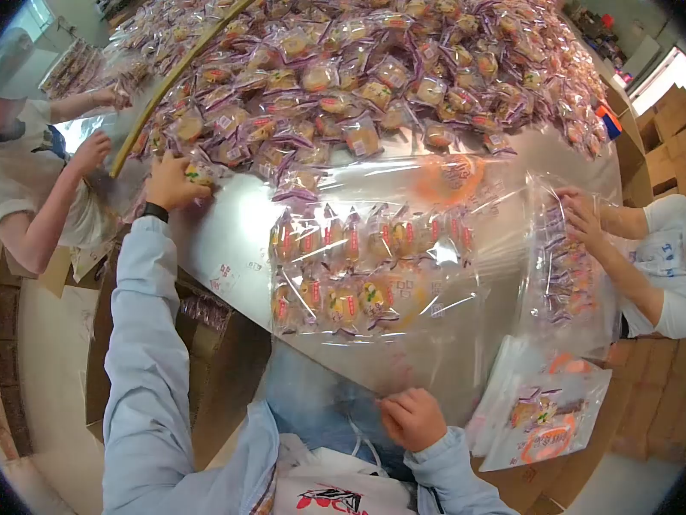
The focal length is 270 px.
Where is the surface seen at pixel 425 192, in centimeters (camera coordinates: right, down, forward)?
(15.8, -12.5, 48.1)

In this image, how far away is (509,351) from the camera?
0.397 m

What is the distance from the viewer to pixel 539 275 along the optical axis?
0.452 metres

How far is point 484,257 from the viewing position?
43.2 centimetres

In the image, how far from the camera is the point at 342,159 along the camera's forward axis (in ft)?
1.548

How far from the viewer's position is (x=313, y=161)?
425 mm

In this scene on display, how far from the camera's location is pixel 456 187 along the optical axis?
18.27 inches

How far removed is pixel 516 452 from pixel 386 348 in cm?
40.1

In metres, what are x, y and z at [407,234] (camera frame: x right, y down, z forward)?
(0.097, -0.034, 0.386)

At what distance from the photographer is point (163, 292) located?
0.300 meters

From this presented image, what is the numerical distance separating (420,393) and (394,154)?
1.412 ft

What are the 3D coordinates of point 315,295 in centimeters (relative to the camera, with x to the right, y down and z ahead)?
(-3.8, 5.3, 36.4)

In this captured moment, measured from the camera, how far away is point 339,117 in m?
0.447

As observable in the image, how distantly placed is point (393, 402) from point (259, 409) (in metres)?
0.251

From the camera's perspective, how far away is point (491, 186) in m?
0.463
